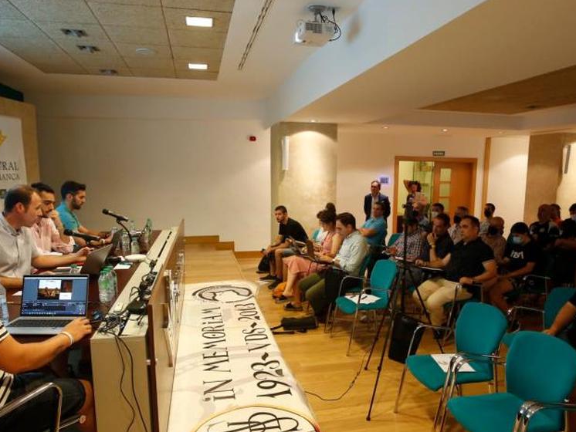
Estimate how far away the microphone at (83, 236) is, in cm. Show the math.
Edge pixels: (63, 230), (100, 242)
Actual size across the line of sight ≈ 44.1 cm
Apparent size = √((100 - 63)² + (242 - 230)²) = 39 px
Focal length ≈ 430 px
Distance from the camera = focal length × actual size / apparent size = 430 × 44.1 / 39 = 486.2 cm
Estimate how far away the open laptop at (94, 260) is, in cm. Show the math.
Edge pixels: (106, 245), (91, 275)
Actual size across the line of sight ≈ 26.1 cm
Apparent size = √((106 - 91)² + (275 - 245)²) = 34 px
Distance from the camera = focal length × actual size / apparent size = 430 × 26.1 / 34 = 330.1 cm
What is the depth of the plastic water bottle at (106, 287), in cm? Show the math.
Edge pixels: (107, 265), (107, 305)
Actual size across the line of sight ≈ 25.8 cm
Apparent size = 305 - 265 = 40 px
Distance from the camera = focal length × actual size / apparent size = 430 × 25.8 / 40 = 277.4 cm
